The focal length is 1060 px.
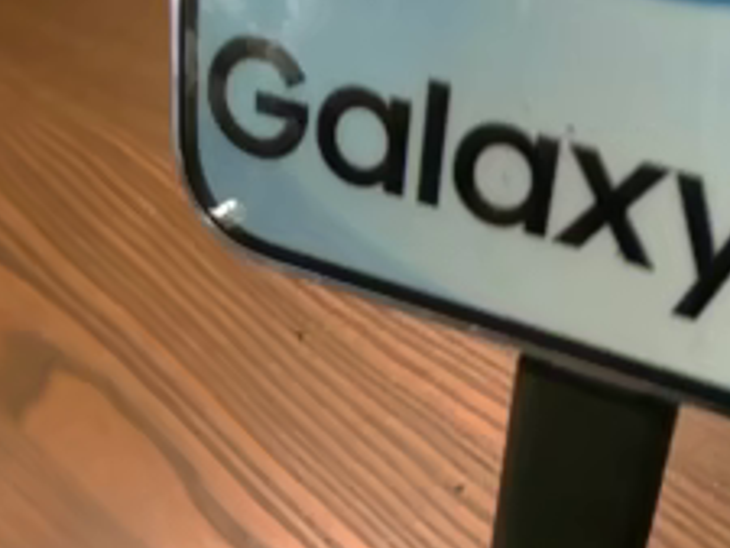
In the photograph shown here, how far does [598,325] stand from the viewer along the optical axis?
69 millimetres

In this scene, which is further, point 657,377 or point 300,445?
point 300,445

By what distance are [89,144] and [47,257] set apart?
6.2 centimetres

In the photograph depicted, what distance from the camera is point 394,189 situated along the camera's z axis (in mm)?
76

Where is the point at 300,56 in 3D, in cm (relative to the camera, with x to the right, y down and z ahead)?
(-0.4, -1.6, 7.7)

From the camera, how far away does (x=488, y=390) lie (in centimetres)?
39.1

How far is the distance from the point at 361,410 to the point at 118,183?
198mm

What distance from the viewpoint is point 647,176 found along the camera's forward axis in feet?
0.21

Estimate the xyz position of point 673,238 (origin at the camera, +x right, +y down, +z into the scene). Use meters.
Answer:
(0.020, -0.002, 0.065)

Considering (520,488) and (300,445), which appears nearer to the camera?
(520,488)

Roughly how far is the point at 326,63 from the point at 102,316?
18.61 inches

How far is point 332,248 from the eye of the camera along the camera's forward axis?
0.264ft

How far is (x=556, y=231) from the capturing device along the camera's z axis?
2.74 inches

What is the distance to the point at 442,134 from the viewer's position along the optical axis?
0.238ft

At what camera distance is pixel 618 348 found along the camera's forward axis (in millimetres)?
69

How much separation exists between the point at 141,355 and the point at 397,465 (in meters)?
0.16

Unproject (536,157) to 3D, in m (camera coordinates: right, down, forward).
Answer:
(0.012, -0.008, 0.069)

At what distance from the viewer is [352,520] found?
0.42m

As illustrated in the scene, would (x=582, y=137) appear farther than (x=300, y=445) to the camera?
No
